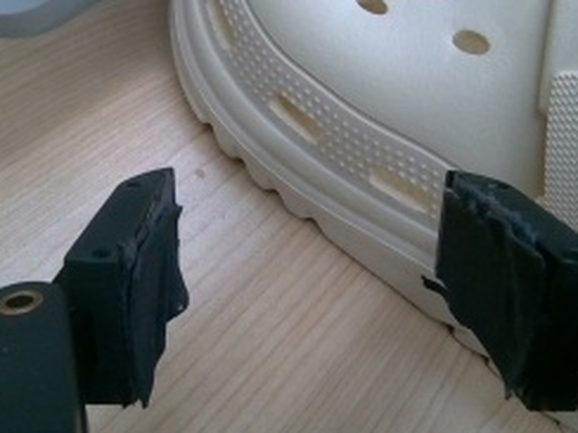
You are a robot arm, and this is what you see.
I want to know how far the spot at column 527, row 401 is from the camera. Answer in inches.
I'd estimate 3.2 inches.

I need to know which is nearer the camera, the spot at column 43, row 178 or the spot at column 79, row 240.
The spot at column 79, row 240 is in front.

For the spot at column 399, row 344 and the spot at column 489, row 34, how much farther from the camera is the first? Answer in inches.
It's 1.7 inches farther away.

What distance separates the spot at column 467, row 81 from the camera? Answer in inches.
Close to 5.0 inches.

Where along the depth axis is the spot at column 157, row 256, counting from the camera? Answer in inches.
I'd say 3.4 inches.

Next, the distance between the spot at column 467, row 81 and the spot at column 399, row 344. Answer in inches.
Looks like 3.4 inches.

